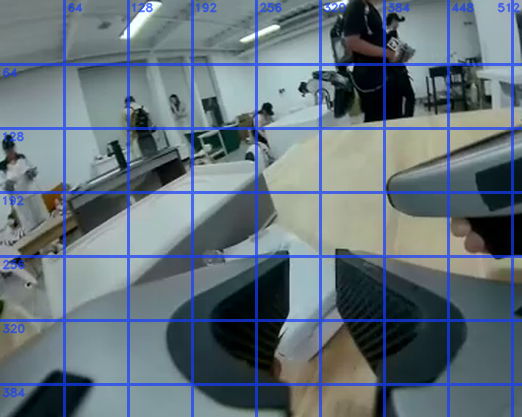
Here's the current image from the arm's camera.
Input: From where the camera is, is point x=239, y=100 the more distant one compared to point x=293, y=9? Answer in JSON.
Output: {"result": true}
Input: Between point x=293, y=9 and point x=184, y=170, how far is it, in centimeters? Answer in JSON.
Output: {"result_cm": 408}
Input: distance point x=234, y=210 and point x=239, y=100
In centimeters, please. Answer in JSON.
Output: {"result_cm": 559}
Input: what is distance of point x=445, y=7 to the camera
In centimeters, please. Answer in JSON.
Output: {"result_cm": 197}
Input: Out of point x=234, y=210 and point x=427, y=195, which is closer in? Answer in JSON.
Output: {"result": "point x=427, y=195"}
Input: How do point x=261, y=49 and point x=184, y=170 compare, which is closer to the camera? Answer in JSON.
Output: {"result": "point x=184, y=170"}
